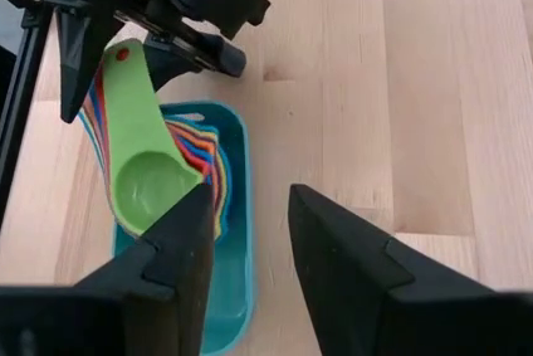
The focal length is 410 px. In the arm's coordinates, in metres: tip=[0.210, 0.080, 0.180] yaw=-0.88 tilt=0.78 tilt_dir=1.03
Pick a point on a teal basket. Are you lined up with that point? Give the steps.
Teal basket: at (238, 186)
Where the gripper would land if lowered vertically: (317, 249)
Offset right in the picture ~ -0.053 m
Offset up in the picture ~ 0.045 m
Picture right, in the arm's axes = (cos(yaw), sin(yaw)) = (cos(-0.88), sin(-0.88)) = (0.637, -0.771)
Picture up, in the arm's axes = (-sin(yaw), cos(yaw)) = (0.771, 0.637)
Move = offset right * picture right + offset up * picture up = -0.053 * (0.637, -0.771) + 0.045 * (0.771, 0.637) = (0.001, 0.070) m
New position = tip + move = (0.210, 0.080) + (0.001, 0.070) = (0.211, 0.150) m
Length of the move = sqrt(0.001**2 + 0.070**2) = 0.070 m
Lined up (within 0.02 m)? 0.070 >= 0.02, so no
